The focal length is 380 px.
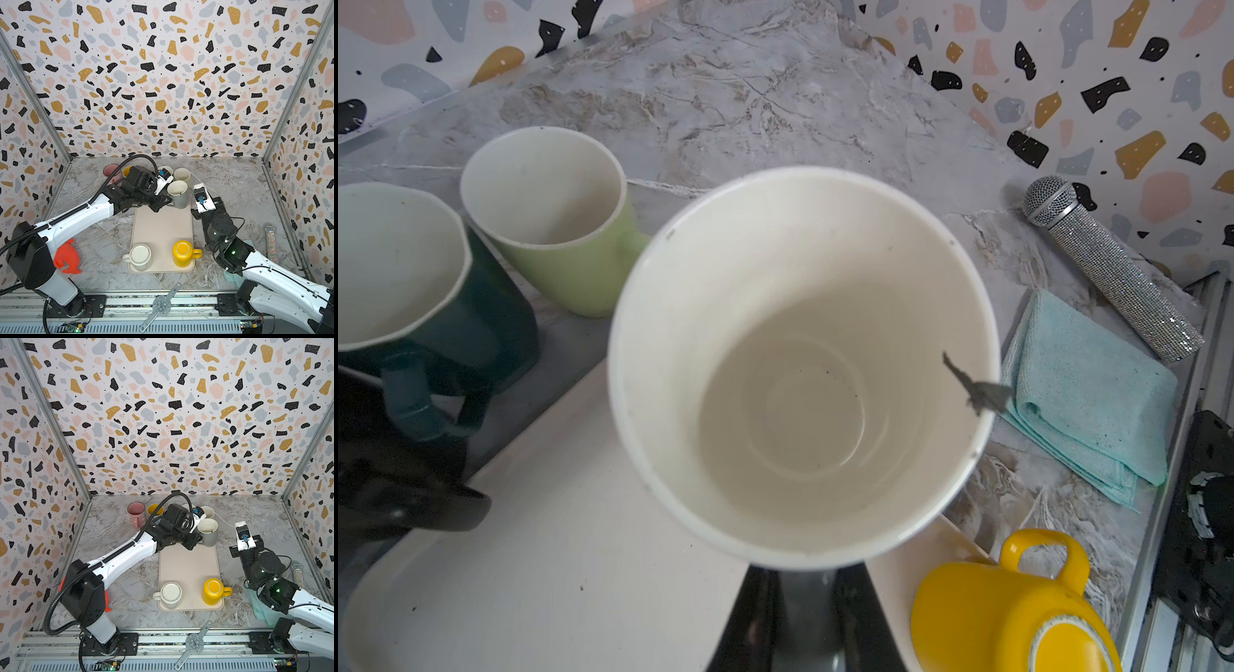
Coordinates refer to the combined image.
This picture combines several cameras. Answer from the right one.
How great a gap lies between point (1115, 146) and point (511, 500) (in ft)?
2.354

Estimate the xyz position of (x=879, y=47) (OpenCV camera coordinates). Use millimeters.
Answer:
(127, -358, 511)

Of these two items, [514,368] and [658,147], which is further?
[658,147]

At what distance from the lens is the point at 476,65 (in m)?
0.399

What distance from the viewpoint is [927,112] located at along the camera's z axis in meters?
0.478

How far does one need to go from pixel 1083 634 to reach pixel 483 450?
377mm

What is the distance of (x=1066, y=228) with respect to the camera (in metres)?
0.397

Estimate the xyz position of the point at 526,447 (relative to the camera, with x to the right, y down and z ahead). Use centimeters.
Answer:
(-17.3, 7.1, 26.5)

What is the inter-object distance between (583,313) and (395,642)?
204 millimetres

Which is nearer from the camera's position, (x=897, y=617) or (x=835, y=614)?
(x=835, y=614)

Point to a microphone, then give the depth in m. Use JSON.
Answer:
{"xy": [1114, 268], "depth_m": 0.380}

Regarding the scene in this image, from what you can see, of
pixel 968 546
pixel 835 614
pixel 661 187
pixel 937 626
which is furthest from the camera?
pixel 661 187

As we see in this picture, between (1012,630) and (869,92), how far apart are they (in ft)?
1.688

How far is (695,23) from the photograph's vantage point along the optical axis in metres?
0.465

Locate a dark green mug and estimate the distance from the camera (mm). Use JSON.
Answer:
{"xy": [398, 279], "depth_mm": 228}

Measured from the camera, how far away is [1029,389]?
32.2 centimetres

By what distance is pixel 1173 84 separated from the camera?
0.401 m

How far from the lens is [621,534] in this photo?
255mm

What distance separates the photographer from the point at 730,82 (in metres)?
0.437
